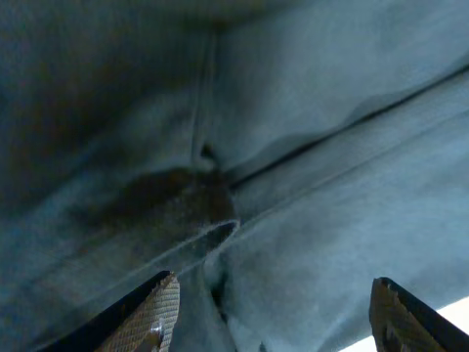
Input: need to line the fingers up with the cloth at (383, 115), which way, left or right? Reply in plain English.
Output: Right!
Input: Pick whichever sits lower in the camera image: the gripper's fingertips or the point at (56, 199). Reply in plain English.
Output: The gripper's fingertips are lower in the camera image.
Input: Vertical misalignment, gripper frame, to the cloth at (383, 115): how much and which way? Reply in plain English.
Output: About 36mm up.
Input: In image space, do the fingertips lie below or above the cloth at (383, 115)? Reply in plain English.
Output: In the picture, the fingertips are below the cloth at (383, 115).
